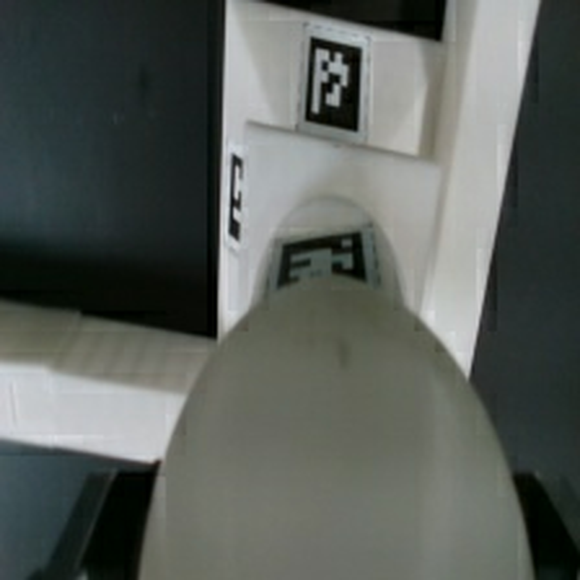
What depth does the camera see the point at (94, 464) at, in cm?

21.5 cm

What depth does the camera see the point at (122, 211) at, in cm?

18.6 cm

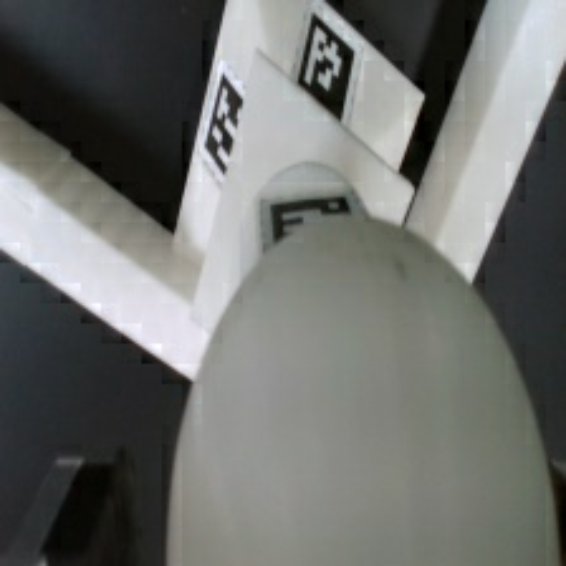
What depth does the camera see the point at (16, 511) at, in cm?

23.5 cm

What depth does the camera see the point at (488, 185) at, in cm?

16.6 cm

